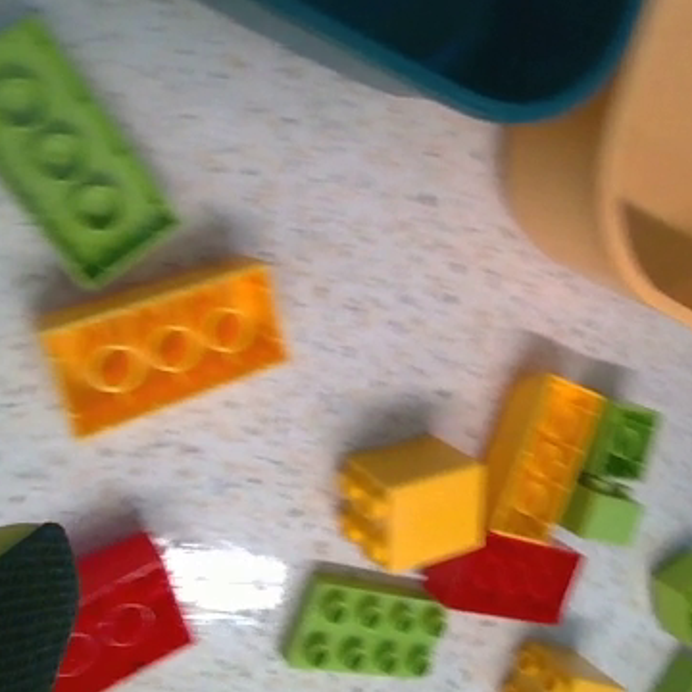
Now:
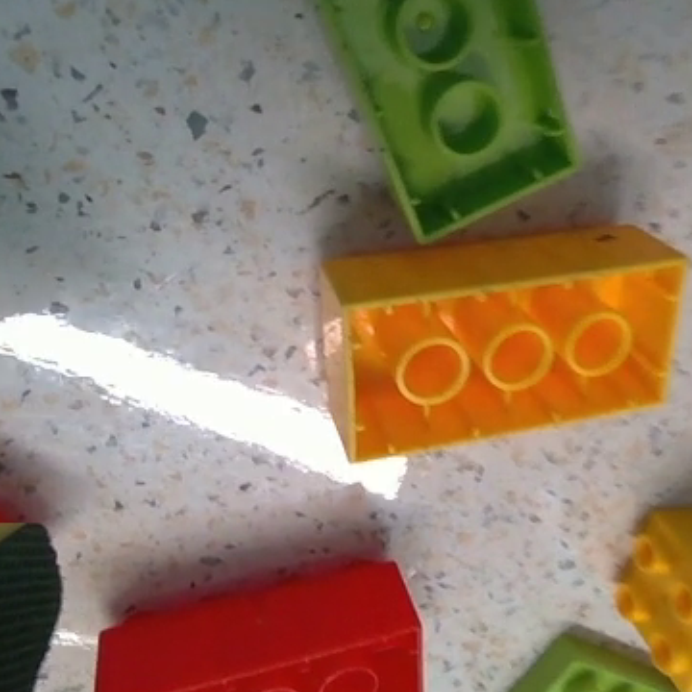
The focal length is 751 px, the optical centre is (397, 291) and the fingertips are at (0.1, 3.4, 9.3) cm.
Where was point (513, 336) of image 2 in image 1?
[168, 335]
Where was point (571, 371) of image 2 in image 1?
[217, 352]
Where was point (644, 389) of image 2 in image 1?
[273, 354]
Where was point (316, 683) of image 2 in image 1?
[99, 623]
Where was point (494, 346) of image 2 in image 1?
[156, 344]
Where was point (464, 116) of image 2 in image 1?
[101, 207]
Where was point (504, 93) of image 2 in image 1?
[123, 188]
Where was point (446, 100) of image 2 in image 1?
[86, 200]
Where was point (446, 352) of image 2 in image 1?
[124, 354]
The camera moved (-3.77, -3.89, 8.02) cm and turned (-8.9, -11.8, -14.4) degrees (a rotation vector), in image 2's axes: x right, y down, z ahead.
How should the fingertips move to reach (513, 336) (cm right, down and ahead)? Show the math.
In image 1: (168, 335)
Lens distortion: small
With the camera's turn undone = (168, 335) rotated by (8.9, 11.8, 14.4) degrees = (338, 182)
Shift in x = 338 − 513 = -175 px
Pixels from centre = 338 − 397 = -59 px
Depth = (focal length × move right − pixels from centre × move ahead) / shift = (751 × (-3.77) − (-59) × 8.02) / (-175) = (-2831.27 − (-473.18)) / (-175) = -2358.09 / (-175) = 13.5 cm
Right of the camera = (x − centre x) × depth / focal length = (513 − 397) × 13.5 / 751 = 2.1 cm
Down from the camera = (y − centre y) × depth / focal length = (336 − 291) × 13.5 / 751 = 0.8 cm
From the fingertips = (right, down, depth) − fingertips = (2.1, 0.8, 13.5) − (0.1, 3.4, 9.3) = (2.0, -2.6, 4.2) cm
Between the fingers? no
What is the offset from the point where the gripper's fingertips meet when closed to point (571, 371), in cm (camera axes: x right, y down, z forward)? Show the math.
In image 1: (217, 352)
Lens distortion: small
With the camera's turn undone = (217, 352) rotated by (8.9, 11.8, 14.4) degrees = (379, 209)
Shift in x = 379 − 571 = -192 px
Pixels from centre = 379 − 397 = -18 px
Depth = (focal length × move right − pixels from centre × move ahead) / shift = (751 × (-3.77) − (-18) × 8.02) / (-192) = (-2831.27 − (-144.36)) / (-192) = -2686.91 / (-192) = 14.0 cm
Right of the camera = (x − centre x) × depth / focal length = (571 − 397) × 14.0 / 751 = 3.2 cm
Down from the camera = (y − centre y) × depth / focal length = (371 − 291) × 14.0 / 751 = 1.5 cm
From the fingertips = (right, down, depth) − fingertips = (3.2, 1.5, 14.0) − (0.1, 3.4, 9.3) = (3.1, -1.9, 4.7) cm
Between the fingers? no
